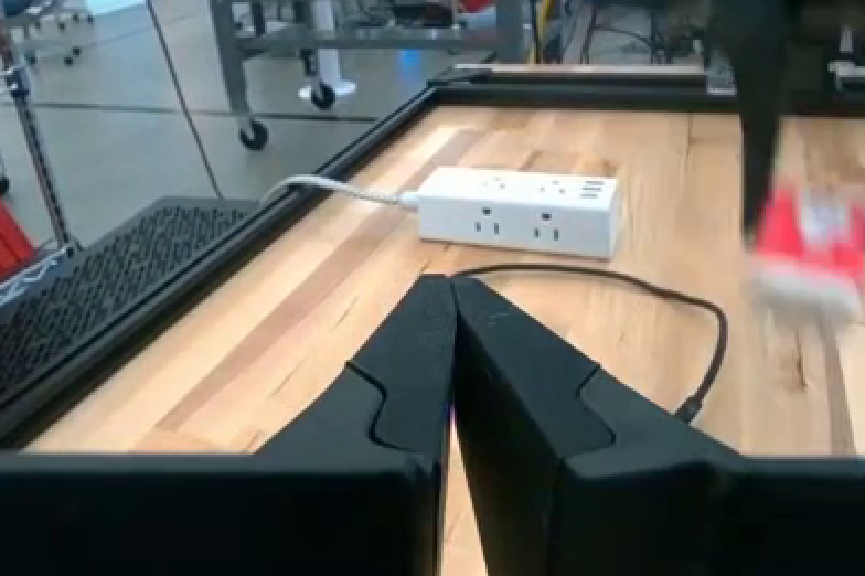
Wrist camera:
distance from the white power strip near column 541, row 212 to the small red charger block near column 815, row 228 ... 9.1 in.
